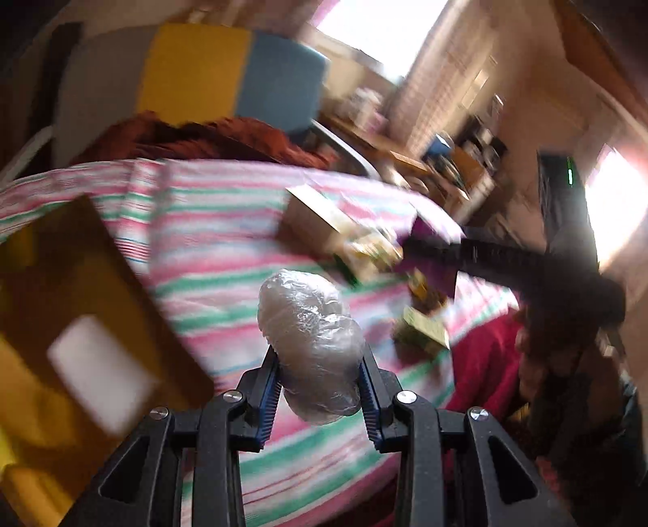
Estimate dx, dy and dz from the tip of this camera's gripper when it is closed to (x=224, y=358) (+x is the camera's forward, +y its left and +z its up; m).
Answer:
(0.066, 0.080, -0.030)

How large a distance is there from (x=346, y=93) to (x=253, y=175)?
1.247m

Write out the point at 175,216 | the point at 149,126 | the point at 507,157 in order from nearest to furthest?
the point at 175,216 → the point at 149,126 → the point at 507,157

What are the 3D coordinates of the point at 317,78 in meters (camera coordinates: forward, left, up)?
(0.821, 0.003, 0.894)

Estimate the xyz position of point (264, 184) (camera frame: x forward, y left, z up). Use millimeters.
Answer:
(420, 98, 180)

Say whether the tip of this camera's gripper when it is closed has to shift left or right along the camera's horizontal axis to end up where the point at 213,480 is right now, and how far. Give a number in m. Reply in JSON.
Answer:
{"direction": "left", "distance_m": 0.024}

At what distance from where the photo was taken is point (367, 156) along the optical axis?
3.320 ft

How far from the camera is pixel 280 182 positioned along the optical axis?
448mm

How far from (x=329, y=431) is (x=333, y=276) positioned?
0.197m

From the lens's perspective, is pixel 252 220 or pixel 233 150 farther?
pixel 233 150

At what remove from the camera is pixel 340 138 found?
115.3 cm

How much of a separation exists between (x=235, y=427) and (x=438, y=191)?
2362mm

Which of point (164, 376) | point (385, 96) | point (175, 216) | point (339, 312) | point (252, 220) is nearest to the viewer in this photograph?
point (339, 312)

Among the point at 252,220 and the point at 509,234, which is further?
the point at 509,234

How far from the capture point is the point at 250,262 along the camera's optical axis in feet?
0.934

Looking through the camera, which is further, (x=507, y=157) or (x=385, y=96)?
(x=507, y=157)

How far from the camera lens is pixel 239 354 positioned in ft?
0.673

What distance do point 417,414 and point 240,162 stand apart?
51.0 centimetres

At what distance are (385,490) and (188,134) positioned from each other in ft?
2.344

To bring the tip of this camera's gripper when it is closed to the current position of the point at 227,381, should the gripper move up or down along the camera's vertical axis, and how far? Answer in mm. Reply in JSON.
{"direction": "down", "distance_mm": 46}

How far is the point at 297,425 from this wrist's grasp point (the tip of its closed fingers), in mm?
98

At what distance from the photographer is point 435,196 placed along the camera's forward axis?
6.569 feet

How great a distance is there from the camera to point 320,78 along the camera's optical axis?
0.826 m

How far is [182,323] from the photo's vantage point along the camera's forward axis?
0.657 ft

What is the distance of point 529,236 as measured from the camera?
2.014 meters

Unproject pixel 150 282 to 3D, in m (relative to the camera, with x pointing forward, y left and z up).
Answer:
(0.217, 0.174, 0.001)

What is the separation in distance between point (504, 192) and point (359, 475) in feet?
10.285
